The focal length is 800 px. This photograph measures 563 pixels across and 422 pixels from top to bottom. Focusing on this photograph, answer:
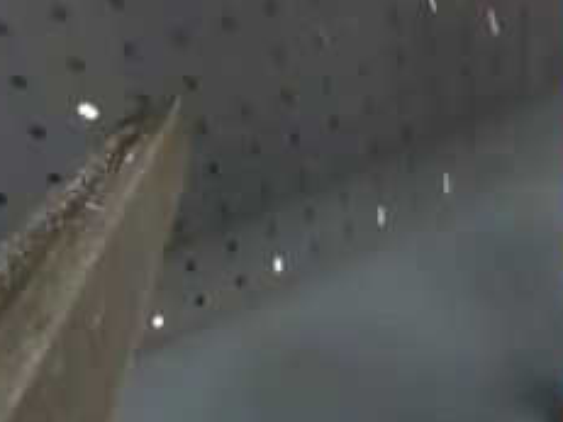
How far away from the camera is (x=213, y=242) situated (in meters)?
0.464

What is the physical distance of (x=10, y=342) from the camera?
0.087 metres

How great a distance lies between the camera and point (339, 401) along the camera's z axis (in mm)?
404

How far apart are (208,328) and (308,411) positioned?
0.303 ft

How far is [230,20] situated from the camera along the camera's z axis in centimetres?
41.0

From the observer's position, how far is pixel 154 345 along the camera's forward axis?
1.522 feet

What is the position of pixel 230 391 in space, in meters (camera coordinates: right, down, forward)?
(-0.023, 0.091, 0.424)

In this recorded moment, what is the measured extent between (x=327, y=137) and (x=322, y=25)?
0.224ft

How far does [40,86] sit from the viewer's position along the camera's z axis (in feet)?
1.248

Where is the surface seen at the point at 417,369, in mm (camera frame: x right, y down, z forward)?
(72, 82, 411)

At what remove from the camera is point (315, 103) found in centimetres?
45.8

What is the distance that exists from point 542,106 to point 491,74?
6.3 centimetres

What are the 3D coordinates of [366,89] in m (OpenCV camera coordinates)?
(0.052, -0.072, 0.472)

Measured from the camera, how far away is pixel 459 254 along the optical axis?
485 mm

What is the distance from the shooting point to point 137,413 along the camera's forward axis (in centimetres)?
42.5

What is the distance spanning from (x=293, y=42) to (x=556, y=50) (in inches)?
8.45

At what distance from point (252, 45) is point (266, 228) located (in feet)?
0.364
